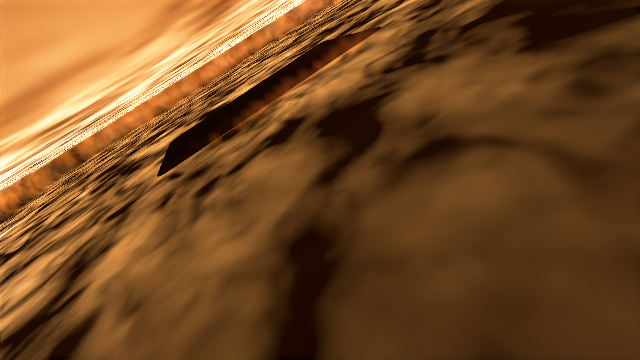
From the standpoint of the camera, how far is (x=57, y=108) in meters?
0.09

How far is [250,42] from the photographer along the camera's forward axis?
91.6cm

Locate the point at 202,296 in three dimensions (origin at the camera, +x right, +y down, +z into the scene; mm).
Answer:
(-26, 26, 63)

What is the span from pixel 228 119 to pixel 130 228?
0.12 meters

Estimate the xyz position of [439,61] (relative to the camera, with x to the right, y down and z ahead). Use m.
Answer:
(0.043, -0.042, 0.101)

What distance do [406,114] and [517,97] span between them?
0.089 ft

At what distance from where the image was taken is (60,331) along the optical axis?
83mm

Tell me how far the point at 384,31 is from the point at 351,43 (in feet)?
0.10

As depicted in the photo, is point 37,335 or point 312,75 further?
point 312,75

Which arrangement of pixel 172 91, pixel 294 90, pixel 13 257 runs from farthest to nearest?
1. pixel 172 91
2. pixel 13 257
3. pixel 294 90

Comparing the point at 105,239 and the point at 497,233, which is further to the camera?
the point at 105,239

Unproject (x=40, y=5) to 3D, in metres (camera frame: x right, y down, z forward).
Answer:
(-0.029, -0.018, 0.029)

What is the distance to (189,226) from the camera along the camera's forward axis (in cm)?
9.6

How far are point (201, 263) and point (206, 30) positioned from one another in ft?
0.35

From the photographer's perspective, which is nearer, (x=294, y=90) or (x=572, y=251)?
(x=572, y=251)

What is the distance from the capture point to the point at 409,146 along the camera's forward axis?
6.9 centimetres

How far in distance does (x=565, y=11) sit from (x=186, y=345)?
0.429 feet

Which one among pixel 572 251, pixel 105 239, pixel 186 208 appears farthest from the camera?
pixel 105 239

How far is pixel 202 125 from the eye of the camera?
260 millimetres

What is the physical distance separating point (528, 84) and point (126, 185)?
24.5 centimetres

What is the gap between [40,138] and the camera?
5.52 inches

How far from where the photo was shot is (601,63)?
0.191 ft

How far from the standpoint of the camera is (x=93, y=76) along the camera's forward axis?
7.7 centimetres
